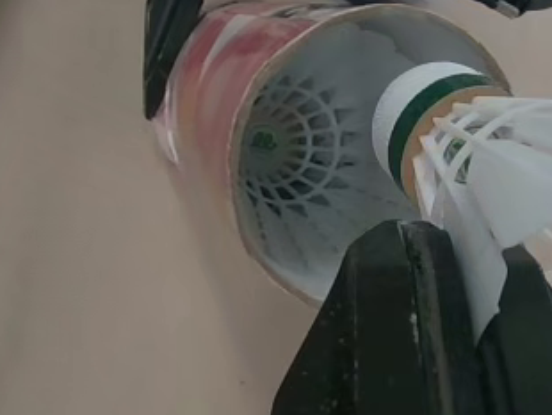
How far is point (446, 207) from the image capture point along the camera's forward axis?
0.087 meters

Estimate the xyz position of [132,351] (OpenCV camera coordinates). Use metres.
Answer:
(-0.046, 0.047, 0.239)

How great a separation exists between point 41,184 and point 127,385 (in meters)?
0.073

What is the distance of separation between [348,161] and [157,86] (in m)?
0.100

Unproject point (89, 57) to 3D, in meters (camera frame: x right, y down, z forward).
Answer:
(-0.070, -0.057, 0.273)

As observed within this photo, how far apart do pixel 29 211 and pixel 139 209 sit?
0.120 feet

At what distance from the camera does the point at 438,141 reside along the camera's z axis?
0.102m

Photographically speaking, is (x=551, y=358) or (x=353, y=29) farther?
(x=353, y=29)

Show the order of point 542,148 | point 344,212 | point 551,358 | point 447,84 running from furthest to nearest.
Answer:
point 344,212 → point 447,84 → point 542,148 → point 551,358

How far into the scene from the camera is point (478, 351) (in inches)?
2.57

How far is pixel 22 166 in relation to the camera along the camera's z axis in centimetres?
24.5

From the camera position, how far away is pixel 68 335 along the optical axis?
0.759 feet

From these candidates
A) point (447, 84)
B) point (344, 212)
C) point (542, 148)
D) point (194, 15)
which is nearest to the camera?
point (542, 148)

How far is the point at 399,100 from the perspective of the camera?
0.432 feet

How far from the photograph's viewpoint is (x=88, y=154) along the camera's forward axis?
25.8 centimetres

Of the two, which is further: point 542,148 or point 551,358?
point 542,148

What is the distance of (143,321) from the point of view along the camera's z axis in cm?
24.5

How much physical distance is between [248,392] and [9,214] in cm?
9.9

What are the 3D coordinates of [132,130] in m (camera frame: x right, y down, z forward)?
(-0.053, -0.029, 0.270)

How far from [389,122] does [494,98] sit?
0.104 feet

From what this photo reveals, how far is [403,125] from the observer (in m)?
0.124

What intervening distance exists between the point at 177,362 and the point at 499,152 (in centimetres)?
18.0

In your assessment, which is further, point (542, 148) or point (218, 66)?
point (218, 66)
